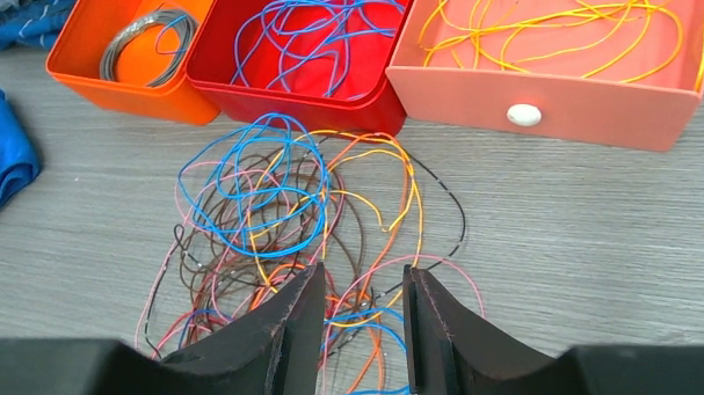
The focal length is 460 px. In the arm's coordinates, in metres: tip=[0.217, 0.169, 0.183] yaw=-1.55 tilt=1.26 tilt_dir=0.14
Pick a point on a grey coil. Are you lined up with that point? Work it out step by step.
Grey coil: pixel (183, 23)
Spot straight below the gripper: (457, 341)
Offset right in the image ≈ -0.264 m
Offset up in the image ≈ 0.333 m
Image right, in the arm's axes = (cos(yaw), sin(yaw)) = (cos(-1.55), sin(-1.55)) = (0.021, -1.000)
Image up, in the arm's axes = (-sin(yaw), cos(yaw)) = (1.000, 0.021)
Move = offset right × image right + offset up × image up = -0.264 × (0.021, -1.000) + 0.333 × (1.000, 0.021) = (0.327, 0.271) m
New position = tip + move = (0.217, 0.169) + (0.327, 0.271) = (0.544, 0.440) m
Length of the move = √(0.327² + 0.271²) = 0.425 m
Lined up (within 0.02 m)? 0.425 ≥ 0.02, so no
